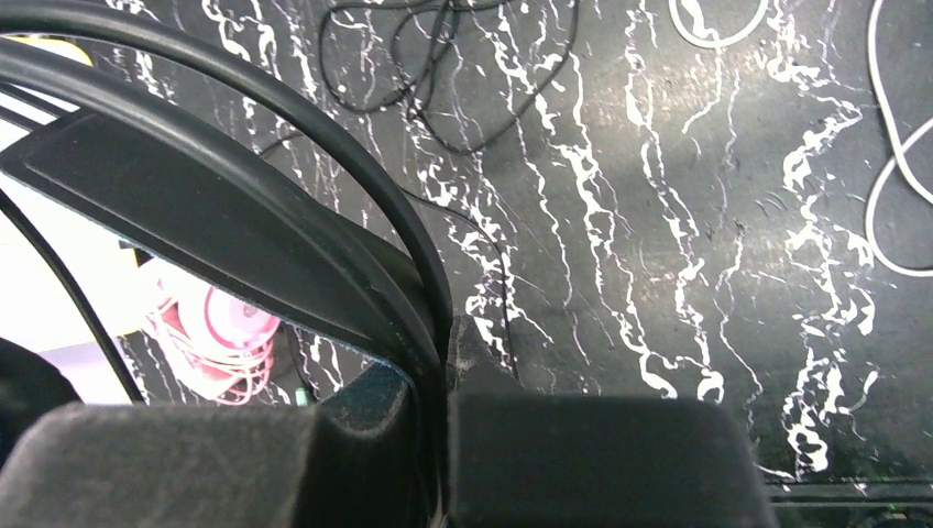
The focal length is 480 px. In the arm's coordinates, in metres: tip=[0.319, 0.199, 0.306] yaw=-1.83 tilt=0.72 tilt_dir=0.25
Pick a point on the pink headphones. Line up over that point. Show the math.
Pink headphones: at (211, 330)
Spot straight below the gripper: (586, 208)
Error right in the image ≈ -0.352 m
Error up in the image ≈ -0.128 m
Image right, in the arm's axes = (cos(yaw), sin(yaw)) = (cos(-1.83), sin(-1.83)) = (-0.256, -0.967)
Image up, in the arm's axes = (-sin(yaw), cos(yaw)) = (0.967, -0.256)
Move = error right * image right + error up * image up = -0.352 * (-0.256, -0.967) + (-0.128) * (0.967, -0.256) = (-0.034, 0.373) m
Goal = tip + move = (0.319, 0.199) + (-0.034, 0.373) = (0.285, 0.572) m
Distance to move = sqrt((-0.034)^2 + 0.373^2) = 0.375 m
Already lined up (within 0.02 m)? 0.375 >= 0.02, so no
